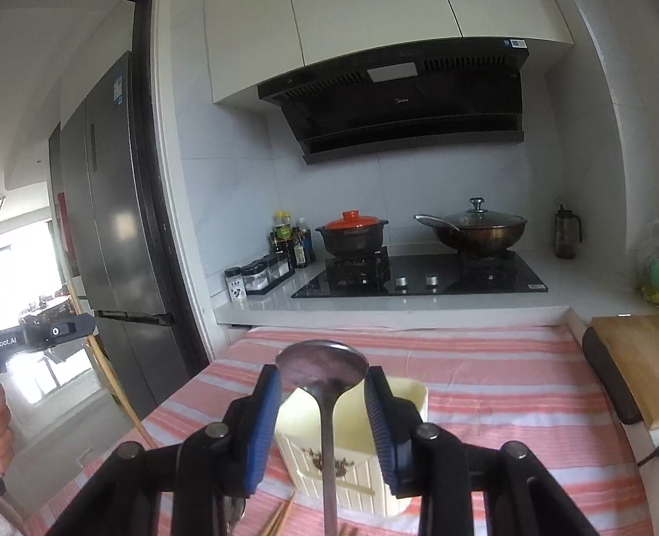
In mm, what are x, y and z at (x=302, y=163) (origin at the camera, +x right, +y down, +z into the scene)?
(-119, -468, 1290)

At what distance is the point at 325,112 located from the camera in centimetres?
101.0

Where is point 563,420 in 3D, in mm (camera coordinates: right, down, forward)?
(360, 220, 311)

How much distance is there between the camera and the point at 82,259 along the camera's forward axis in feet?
3.836

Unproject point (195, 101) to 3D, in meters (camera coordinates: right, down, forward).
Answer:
(-0.453, -0.589, 0.860)

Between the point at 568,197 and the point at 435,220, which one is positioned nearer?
the point at 435,220

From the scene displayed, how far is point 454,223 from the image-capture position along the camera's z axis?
784 mm

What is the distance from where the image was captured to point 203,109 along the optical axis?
896 mm

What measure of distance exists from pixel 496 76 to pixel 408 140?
42.3 cm

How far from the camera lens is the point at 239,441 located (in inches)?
2.70

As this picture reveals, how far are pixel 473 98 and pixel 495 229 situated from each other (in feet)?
1.596

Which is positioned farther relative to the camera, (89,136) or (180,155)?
(89,136)

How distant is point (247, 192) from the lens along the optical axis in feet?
3.723

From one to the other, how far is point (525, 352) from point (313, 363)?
0.574m

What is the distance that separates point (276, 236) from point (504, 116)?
40.12 inches

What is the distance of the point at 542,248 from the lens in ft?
3.300

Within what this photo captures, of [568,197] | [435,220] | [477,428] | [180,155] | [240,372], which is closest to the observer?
[477,428]

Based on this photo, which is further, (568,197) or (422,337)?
(568,197)

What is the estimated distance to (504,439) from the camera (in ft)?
1.051

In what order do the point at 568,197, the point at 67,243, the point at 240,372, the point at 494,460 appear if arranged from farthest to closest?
the point at 67,243, the point at 568,197, the point at 240,372, the point at 494,460

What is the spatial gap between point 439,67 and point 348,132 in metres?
0.430

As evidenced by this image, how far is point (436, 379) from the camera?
503 mm

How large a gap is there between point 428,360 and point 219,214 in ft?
2.624
